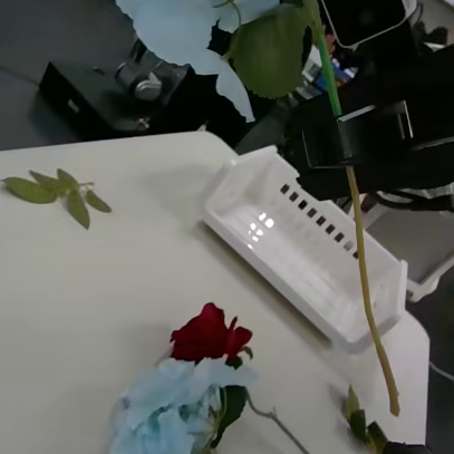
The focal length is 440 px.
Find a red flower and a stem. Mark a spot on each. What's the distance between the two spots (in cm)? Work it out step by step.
Red flower: pixel (209, 332), depth ≈ 47.3 cm
Stem: pixel (274, 416), depth ≈ 51.9 cm
Gap in the image plane ≈ 13.7 cm
Depth gap = 51.9 - 47.3 = 4.6 cm
Straight-line distance = √(gap in the image plane² + depth gap²) = √(13.7² + 4.6²) = 14.5 cm
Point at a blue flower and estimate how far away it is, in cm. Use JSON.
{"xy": [157, 432], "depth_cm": 35.6}
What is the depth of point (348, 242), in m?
0.89
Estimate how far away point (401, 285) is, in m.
0.75
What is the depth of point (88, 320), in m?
0.48
